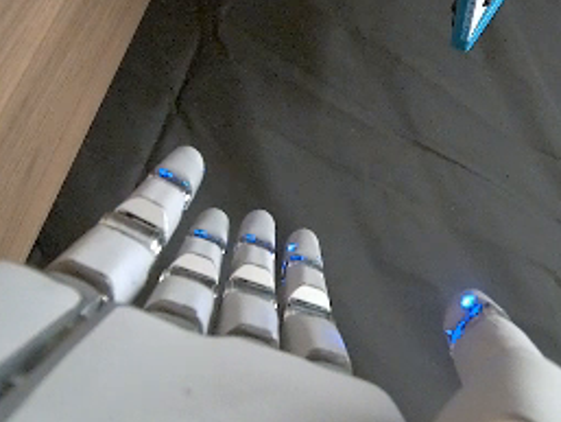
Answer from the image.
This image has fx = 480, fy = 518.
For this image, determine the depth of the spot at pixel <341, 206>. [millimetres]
596mm.
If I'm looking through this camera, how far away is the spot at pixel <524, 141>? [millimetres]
707mm.
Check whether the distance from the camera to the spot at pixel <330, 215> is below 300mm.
No.
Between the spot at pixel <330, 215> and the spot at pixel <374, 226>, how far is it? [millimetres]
60mm.
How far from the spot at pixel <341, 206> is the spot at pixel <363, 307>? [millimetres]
117mm.
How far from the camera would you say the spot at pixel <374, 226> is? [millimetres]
601mm.
